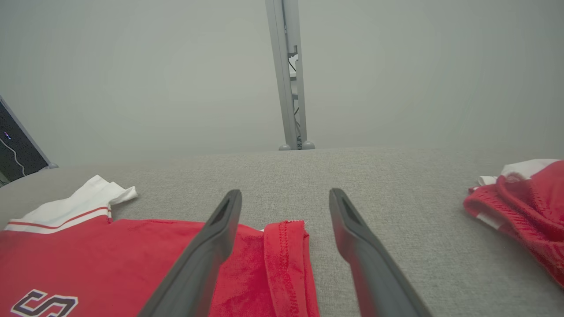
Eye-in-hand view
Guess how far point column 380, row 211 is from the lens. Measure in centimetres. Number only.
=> 22.0
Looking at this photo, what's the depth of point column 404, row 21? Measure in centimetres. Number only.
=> 47.8
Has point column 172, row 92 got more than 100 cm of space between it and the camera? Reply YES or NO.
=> NO.
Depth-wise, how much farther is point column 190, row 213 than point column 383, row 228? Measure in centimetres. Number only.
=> 5.0
